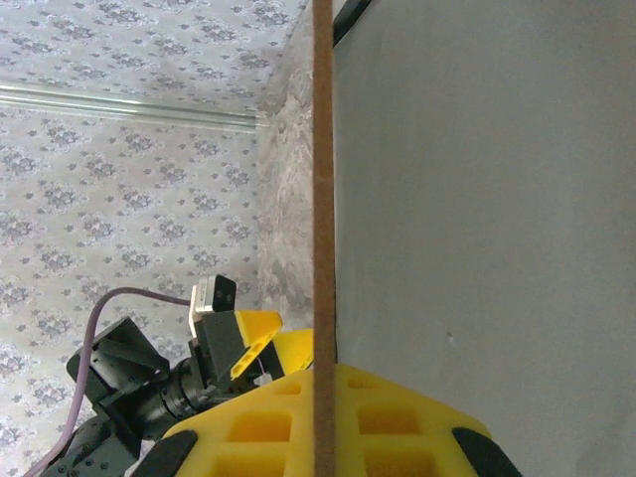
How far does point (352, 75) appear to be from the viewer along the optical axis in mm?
362

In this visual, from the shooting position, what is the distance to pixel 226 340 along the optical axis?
0.326 meters

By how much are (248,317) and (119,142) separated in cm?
58.1

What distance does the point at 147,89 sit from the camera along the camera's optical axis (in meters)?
0.715

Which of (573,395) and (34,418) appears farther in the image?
(34,418)

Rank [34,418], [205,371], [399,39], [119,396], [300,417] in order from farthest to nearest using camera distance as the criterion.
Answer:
1. [34,418]
2. [119,396]
3. [205,371]
4. [399,39]
5. [300,417]

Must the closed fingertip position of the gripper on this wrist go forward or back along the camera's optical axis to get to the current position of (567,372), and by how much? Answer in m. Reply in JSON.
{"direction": "forward", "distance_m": 0.069}

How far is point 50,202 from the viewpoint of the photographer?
691 millimetres

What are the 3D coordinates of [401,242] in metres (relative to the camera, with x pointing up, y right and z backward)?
(-0.003, 0.060, -0.283)

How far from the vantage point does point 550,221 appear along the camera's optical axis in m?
0.171

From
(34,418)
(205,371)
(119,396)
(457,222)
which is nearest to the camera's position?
(457,222)

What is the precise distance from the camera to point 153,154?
762 millimetres

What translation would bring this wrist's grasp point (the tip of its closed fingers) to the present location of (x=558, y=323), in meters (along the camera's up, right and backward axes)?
(-0.001, 0.103, -0.073)

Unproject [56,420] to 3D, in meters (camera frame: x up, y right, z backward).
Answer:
(-0.311, -0.450, -0.656)

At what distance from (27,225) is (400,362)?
2.312 ft

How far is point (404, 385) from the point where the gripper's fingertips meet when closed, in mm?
206

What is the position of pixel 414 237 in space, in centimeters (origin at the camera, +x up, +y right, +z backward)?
(0.1, 6.6, -26.8)

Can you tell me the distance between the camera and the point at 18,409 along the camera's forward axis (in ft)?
2.103

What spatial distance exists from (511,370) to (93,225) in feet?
2.415

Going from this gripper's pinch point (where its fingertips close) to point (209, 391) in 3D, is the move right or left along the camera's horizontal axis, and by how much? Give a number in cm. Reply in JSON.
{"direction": "left", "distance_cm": 9.3}

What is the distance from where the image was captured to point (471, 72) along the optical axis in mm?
215

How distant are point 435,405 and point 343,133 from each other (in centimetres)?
33.8

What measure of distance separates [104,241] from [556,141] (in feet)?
2.438

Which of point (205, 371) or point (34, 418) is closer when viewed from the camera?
point (205, 371)

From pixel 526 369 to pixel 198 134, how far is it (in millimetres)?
759

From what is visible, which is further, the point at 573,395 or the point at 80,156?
the point at 80,156

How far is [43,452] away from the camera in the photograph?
646 millimetres
